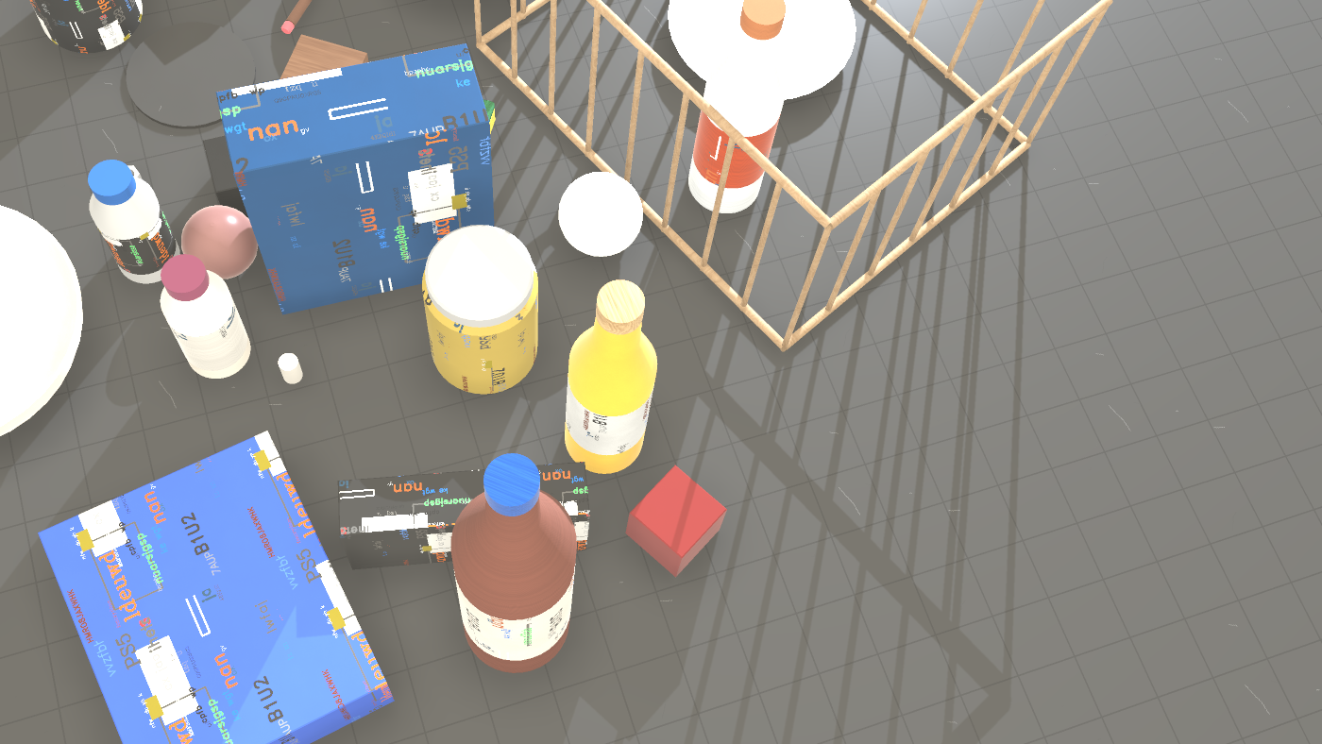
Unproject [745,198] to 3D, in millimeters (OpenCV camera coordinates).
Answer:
(69, -141, 1196)

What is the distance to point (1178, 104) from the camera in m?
1.292

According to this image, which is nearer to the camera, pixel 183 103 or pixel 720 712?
pixel 720 712

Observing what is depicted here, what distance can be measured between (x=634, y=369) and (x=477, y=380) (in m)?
0.178

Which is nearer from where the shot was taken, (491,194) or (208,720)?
(208,720)

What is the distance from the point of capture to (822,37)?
4.199 ft

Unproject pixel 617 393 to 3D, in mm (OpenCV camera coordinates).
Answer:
(-29, 14, 977)

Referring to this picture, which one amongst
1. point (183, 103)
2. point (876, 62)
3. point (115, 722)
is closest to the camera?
point (115, 722)

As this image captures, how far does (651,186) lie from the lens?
1214mm

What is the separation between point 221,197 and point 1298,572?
874 millimetres

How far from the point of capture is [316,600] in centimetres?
99.6

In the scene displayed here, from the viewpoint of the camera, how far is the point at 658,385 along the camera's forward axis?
3.749ft

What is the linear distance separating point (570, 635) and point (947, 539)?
0.293m

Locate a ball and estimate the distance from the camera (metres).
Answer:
(220, 240), 1.103 metres

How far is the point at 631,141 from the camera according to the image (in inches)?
44.73

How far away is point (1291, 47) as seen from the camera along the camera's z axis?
132.7 cm

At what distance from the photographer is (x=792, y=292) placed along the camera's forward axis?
3.889 feet

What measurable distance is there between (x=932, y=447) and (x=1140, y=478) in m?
0.164

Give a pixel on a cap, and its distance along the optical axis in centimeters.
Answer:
(290,368), 109.6 centimeters
